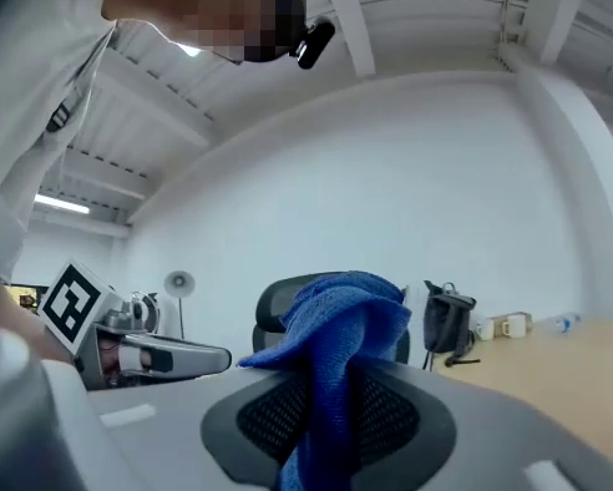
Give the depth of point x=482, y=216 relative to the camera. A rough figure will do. approx. 70 cm
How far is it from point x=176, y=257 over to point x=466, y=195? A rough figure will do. approx. 254 cm
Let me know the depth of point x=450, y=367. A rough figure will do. approx. 45 cm
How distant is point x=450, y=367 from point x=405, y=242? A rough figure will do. approx. 61 cm
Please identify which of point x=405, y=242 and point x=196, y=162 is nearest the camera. point x=405, y=242
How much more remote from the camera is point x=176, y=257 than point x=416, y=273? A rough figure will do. approx. 109 cm
